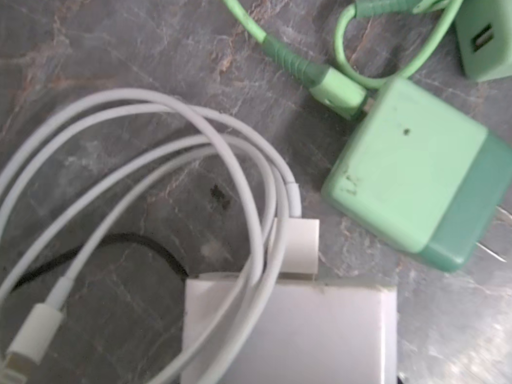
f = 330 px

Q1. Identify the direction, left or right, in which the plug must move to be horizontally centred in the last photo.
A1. Left

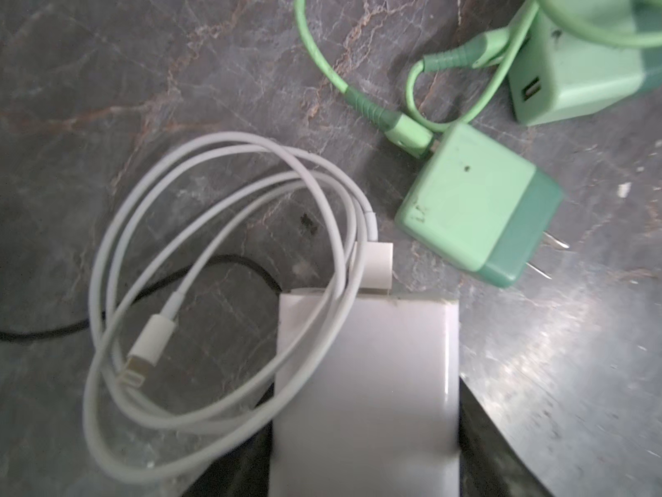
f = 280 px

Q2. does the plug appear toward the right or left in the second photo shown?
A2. Right

